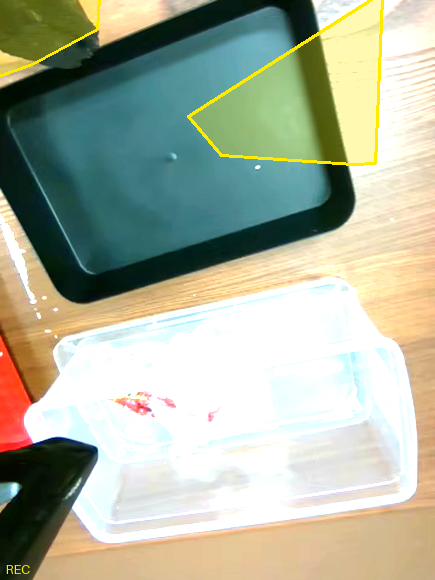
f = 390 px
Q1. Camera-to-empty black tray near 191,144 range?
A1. 32.4 cm

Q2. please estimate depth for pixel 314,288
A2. 38.8 cm

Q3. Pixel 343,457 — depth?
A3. 41.9 cm

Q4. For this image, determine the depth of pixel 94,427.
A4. 46.8 cm

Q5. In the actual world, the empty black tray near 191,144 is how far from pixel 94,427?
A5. 33.8 cm

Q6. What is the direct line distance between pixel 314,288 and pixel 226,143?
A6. 16.4 cm

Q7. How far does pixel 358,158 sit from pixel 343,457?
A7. 29.8 cm

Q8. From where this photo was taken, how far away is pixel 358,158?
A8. 32.7 cm

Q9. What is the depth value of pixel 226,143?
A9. 32.3 cm

